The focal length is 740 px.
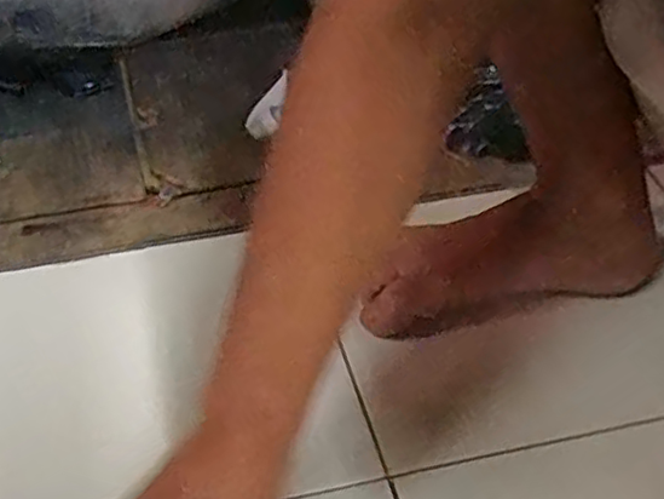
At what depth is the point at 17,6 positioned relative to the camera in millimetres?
662

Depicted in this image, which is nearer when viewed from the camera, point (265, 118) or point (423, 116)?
point (423, 116)

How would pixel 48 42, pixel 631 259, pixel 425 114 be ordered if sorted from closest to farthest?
pixel 425 114 → pixel 631 259 → pixel 48 42

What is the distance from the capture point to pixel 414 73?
0.34 m

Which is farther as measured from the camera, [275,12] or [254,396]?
[275,12]

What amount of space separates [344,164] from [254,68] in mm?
351

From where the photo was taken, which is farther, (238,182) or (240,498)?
(238,182)

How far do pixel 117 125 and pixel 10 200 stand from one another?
116 mm

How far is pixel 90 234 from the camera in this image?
55.3 centimetres

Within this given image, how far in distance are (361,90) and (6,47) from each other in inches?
18.26

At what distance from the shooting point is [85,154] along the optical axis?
600mm

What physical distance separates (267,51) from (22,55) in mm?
227

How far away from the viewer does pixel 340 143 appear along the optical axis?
34.4 centimetres

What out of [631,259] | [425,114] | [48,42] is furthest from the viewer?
[48,42]

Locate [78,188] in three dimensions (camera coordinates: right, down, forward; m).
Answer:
(-0.203, -0.049, 0.576)

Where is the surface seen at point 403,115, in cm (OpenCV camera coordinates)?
(3.2, -6.1, 34.3)

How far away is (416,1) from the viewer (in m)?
0.32

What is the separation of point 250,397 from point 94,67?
1.399 ft

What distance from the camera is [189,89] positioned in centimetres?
65.5

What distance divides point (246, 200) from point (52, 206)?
15.3 cm

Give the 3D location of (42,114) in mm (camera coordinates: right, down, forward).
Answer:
(-251, -118, 621)

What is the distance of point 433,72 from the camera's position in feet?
1.11

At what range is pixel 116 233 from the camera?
557 mm
